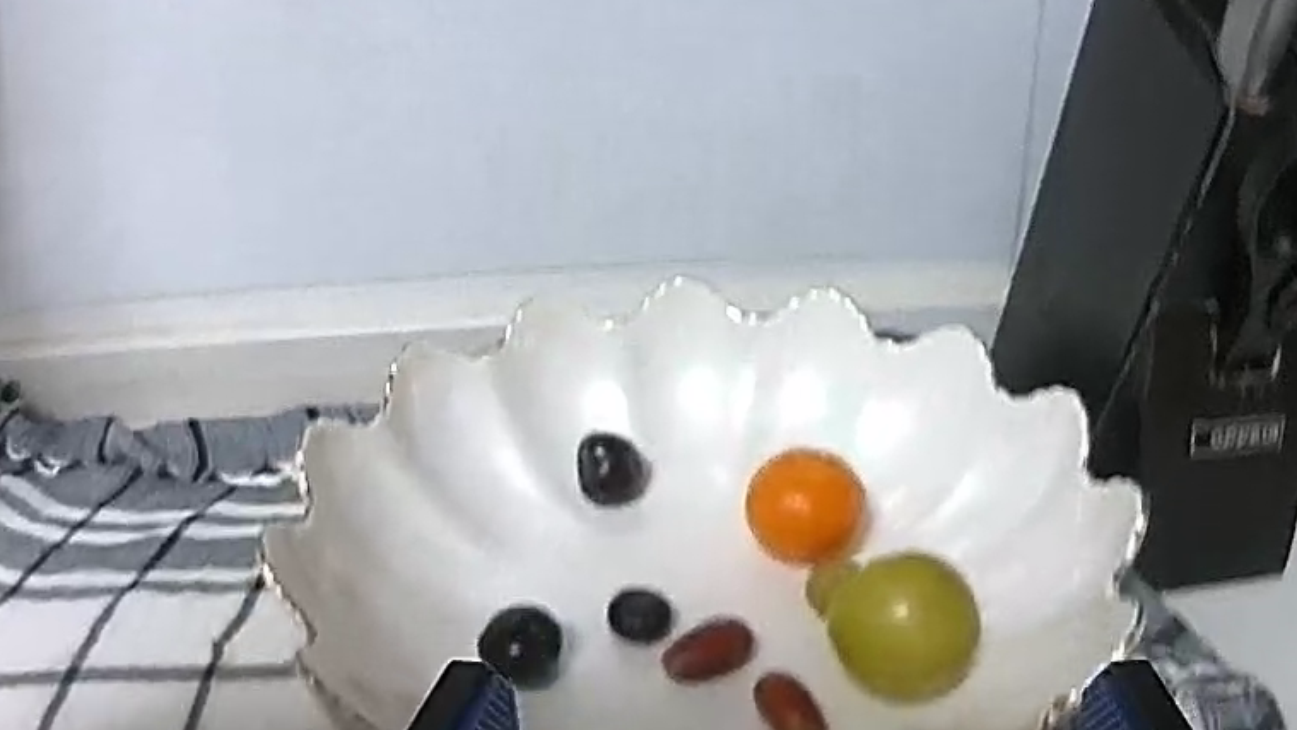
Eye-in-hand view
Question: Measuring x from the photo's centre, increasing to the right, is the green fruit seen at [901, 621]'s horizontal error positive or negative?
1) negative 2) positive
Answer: 2

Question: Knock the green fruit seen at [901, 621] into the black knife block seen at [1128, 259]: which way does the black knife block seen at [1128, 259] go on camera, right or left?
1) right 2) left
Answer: 1

